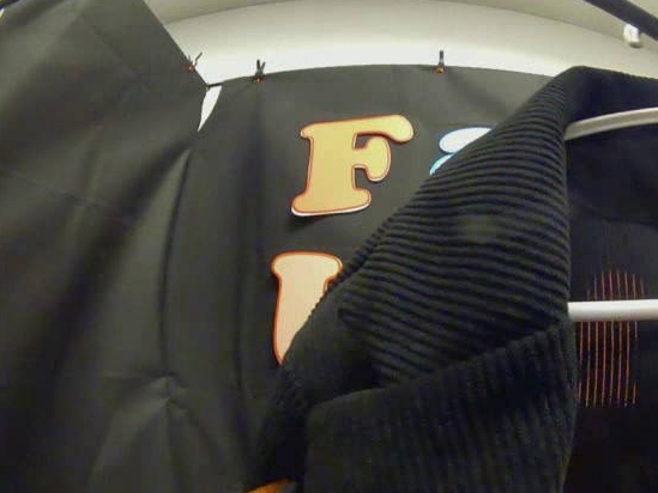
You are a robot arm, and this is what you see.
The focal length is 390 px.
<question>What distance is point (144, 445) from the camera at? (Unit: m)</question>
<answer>Approximately 0.694 metres.</answer>
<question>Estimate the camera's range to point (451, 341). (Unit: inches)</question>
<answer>Approximately 3.5 inches.</answer>
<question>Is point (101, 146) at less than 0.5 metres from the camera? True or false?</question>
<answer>False.</answer>
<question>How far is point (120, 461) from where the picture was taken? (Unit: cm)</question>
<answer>Approximately 63.2 centimetres.</answer>
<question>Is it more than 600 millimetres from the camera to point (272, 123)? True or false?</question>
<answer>True.</answer>
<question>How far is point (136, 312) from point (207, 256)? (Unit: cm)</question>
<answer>Approximately 24.2 centimetres.</answer>
